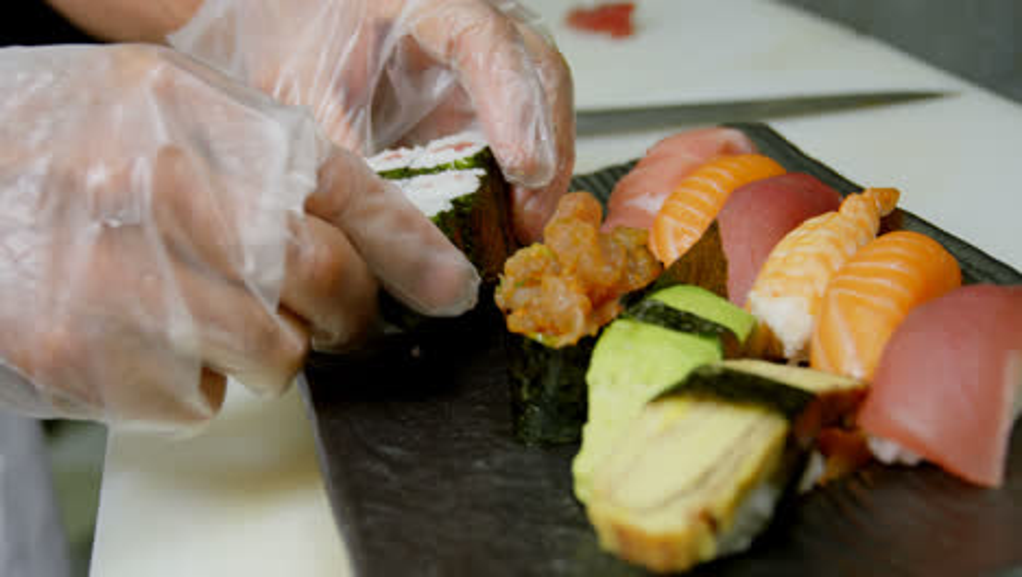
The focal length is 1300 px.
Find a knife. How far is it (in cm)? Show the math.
Position in the image: (732, 112)
Edges: (575, 125), (946, 95)
Span in pixels = √((946 − 575)² + (125 − 95)²) = 372 px
Physical span ≈ 15.3 cm
Depth = focal length × physical span ÷ span in pixels = 1300 × 15.3 ÷ 372 = 53.5 cm
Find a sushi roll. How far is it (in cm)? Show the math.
Position in the image: (564, 313)
Edges: (527, 442), (597, 202)
Span in pixels = √((597 − 527)² + (442 − 202)²) = 250 px
Physical span ≈ 6.5 cm
Depth = focal length × physical span ÷ span in pixels = 1300 × 6.5 ÷ 250 = 33.8 cm
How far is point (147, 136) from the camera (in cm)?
30.7
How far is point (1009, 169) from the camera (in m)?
0.483
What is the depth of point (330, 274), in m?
0.326
